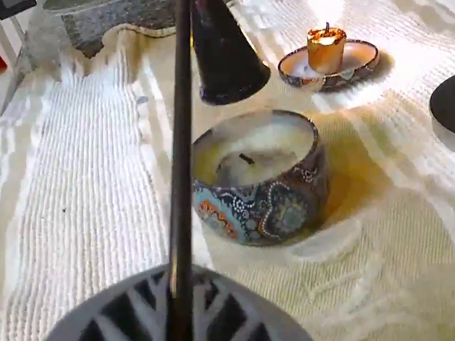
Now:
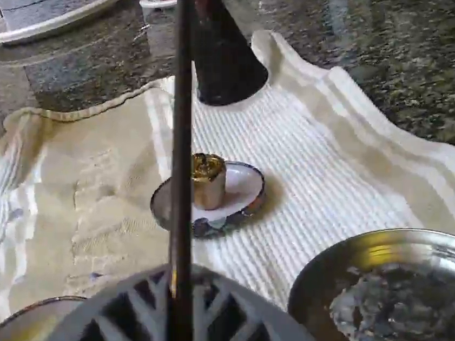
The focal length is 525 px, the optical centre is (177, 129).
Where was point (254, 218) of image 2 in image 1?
[374, 72]
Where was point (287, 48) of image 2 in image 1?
out of view
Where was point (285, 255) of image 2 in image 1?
[409, 92]
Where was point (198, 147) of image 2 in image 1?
[299, 39]
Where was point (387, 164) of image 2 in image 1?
out of view
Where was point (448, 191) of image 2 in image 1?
out of view
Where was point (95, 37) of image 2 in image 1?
out of view
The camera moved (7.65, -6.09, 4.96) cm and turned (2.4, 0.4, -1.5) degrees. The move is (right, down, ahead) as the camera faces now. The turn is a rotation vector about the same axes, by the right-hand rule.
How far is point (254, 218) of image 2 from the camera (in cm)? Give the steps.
Same point in image 1: (374, 72)
Lens distortion: small
With the camera's turn undone = (374, 72) rotated by (-2.4, -0.4, 1.5) degrees = (370, 99)
Shift in y = 99 − 218 = -119 px
Pixels from centre = 99 − 129 = -30 px
Depth = (focal length × move down − pixels from centre × move ahead) ÷ shift = (525 × (-6.09) − (-30) × 4.96) ÷ (-119) = (-3197.25 − (-148.8)) ÷ (-119) = -3048.45 ÷ (-119) = 25.6 cm
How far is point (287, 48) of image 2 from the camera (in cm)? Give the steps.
Same point in image 1: out of view, so can't triangulate
Depth by eye ≈ 44.6 cm
